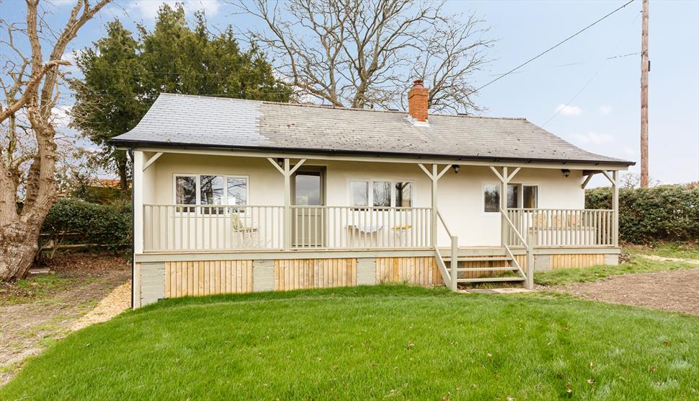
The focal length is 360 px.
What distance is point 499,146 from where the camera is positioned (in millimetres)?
11023

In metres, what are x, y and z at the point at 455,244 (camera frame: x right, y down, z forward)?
(2.51, 1.03, 8.59)

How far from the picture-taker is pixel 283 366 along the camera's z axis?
4035 mm

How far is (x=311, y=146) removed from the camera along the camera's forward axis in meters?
8.68

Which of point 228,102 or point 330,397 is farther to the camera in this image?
point 228,102

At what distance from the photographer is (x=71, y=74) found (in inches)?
441

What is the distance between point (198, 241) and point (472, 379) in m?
7.41

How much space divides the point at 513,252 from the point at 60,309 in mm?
10681

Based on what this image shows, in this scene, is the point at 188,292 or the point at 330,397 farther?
the point at 188,292

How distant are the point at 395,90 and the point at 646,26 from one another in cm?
1181

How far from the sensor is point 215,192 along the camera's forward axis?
9547mm

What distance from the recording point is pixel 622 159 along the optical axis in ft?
34.2

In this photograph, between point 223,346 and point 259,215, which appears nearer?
point 223,346

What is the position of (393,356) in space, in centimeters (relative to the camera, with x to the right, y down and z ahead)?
(52, 181, 424)

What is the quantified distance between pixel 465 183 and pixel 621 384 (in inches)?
312

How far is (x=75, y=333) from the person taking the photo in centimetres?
582

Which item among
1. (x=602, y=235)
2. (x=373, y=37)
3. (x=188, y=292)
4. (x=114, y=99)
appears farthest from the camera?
(x=373, y=37)

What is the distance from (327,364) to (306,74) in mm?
19749

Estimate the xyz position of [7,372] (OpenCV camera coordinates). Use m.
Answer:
(-4.27, 2.15, 4.55)

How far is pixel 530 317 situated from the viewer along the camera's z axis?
5.73 metres

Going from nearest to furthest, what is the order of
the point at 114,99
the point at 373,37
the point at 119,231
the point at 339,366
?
the point at 339,366 → the point at 119,231 → the point at 114,99 → the point at 373,37

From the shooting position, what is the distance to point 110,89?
1794 cm

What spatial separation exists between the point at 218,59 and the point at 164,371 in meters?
19.1
